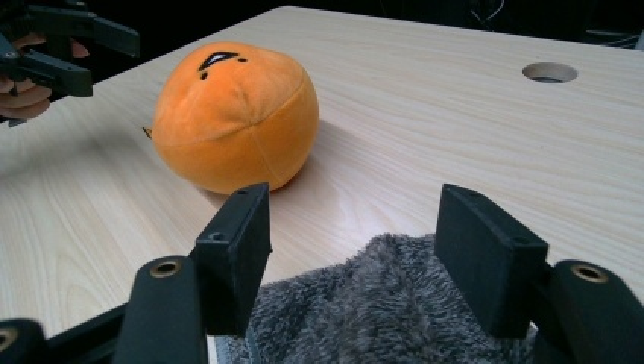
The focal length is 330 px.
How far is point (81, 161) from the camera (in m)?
0.358
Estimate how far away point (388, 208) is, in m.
0.241
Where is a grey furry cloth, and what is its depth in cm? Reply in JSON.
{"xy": [322, 310], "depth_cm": 15.7}
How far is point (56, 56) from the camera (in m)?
0.303
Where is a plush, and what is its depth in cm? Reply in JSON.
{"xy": [233, 129], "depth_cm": 20.3}
